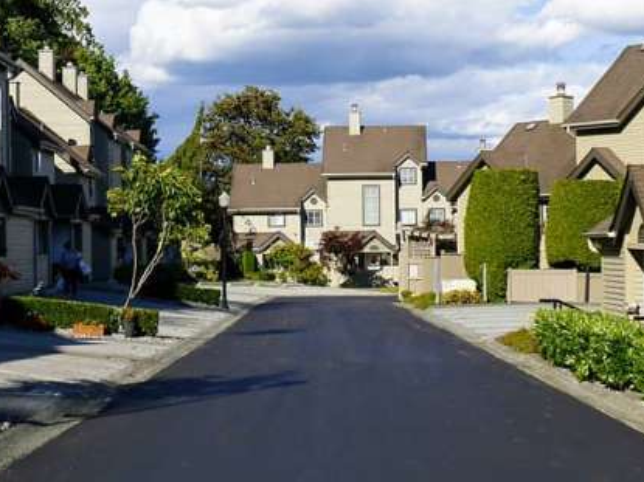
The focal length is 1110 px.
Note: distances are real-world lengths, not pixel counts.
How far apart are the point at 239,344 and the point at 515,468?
1678 centimetres

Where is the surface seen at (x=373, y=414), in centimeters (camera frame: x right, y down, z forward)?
(70, 236, 1501)

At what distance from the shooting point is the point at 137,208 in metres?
30.5

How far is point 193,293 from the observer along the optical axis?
46637 mm

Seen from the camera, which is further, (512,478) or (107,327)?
(107,327)

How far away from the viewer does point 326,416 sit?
1482 cm

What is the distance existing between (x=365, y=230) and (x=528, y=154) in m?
24.1

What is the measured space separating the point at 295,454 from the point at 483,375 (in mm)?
8943

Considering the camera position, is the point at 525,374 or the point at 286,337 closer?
the point at 525,374

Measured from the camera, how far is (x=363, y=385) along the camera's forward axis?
18578 millimetres

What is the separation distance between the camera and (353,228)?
79.4 meters

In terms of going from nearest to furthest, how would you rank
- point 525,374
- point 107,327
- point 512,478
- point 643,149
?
point 512,478 → point 525,374 → point 107,327 → point 643,149

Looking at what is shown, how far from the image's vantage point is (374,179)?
79.2 metres

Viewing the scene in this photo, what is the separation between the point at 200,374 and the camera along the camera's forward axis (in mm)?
20386

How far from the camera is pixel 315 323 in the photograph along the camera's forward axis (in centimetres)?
3622

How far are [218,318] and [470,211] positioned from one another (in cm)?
1569

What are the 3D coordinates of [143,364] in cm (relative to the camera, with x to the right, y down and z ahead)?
(-352, 245, 2196)

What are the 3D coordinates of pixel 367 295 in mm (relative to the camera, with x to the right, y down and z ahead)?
(2583, 3110, 63366)

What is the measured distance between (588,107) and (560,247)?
19.0ft

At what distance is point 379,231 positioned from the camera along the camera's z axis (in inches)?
3102

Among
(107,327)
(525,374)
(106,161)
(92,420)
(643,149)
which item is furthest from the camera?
(106,161)

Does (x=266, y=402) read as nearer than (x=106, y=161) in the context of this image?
Yes

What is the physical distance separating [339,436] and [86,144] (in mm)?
48224
